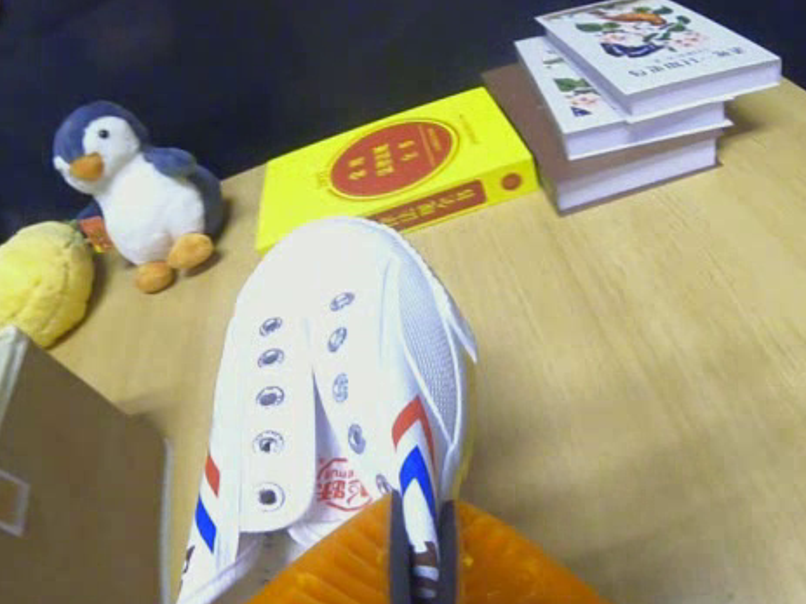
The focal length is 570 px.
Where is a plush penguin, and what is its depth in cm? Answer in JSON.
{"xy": [152, 188], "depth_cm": 52.7}
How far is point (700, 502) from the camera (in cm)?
25.4
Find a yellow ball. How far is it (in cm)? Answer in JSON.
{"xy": [35, 275], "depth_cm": 50.7}
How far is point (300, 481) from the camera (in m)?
0.141
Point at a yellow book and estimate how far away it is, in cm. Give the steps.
Pixel: (423, 166)
Edges: (260, 216), (518, 135)
Span in pixels = √((518 - 260)² + (216 - 135)²) = 270 px
True span ≈ 25.6 cm
Distance from the camera = focal length × true span / span in pixels = 570 × 25.6 / 270 = 54.0 cm
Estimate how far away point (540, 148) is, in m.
0.477
